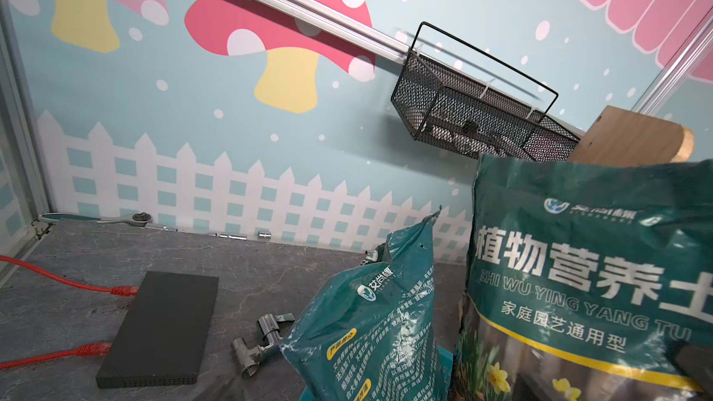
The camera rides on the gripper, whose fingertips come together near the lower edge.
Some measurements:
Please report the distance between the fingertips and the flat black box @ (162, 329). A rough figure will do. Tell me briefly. My estimate: 41 centimeters.
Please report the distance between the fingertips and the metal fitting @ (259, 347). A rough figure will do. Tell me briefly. My estimate: 39 centimeters.
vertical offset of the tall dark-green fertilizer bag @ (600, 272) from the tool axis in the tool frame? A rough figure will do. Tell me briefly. Go 4 centimeters down.
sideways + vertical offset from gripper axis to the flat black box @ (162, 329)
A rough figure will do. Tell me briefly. You'd move 29 centimeters left and 19 centimeters down.
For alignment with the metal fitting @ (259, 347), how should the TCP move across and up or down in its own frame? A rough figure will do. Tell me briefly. Move 17 centimeters left and 25 centimeters down.
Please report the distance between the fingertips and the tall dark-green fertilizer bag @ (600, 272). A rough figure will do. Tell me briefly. My estimate: 22 centimeters.
